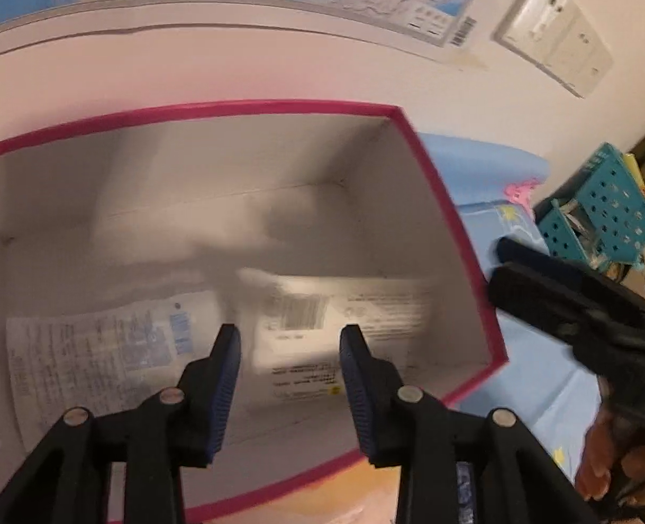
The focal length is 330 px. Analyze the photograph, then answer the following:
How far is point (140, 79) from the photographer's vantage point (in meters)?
0.145

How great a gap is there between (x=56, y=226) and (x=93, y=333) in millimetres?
83

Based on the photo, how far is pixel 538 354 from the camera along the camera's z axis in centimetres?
29.7

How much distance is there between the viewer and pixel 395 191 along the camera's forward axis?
0.215 meters

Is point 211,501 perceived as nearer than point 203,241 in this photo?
Yes

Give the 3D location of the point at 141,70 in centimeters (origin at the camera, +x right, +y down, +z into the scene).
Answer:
(-9.9, -10.9, 13.9)

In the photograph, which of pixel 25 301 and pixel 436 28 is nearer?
pixel 25 301

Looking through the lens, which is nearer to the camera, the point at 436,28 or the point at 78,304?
the point at 78,304

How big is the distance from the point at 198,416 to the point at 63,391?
5.17 inches

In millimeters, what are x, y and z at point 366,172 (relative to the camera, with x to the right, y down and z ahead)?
(34, -67, 238)

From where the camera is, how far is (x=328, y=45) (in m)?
0.173

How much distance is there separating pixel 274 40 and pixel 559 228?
2.570 ft

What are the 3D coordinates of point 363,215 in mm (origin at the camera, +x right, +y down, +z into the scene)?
(32, -37, 254)

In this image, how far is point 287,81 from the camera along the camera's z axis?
19.0 cm

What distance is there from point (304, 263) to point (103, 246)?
13.9 centimetres

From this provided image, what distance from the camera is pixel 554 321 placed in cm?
9.8

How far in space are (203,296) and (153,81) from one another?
13.6cm

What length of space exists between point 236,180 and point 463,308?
0.550ft

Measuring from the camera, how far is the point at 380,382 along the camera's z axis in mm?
88

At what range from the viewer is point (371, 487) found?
139 millimetres

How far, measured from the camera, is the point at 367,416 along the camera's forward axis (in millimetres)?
79

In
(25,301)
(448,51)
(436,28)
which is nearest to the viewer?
(25,301)

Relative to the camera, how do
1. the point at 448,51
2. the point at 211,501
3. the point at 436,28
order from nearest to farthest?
the point at 211,501, the point at 436,28, the point at 448,51
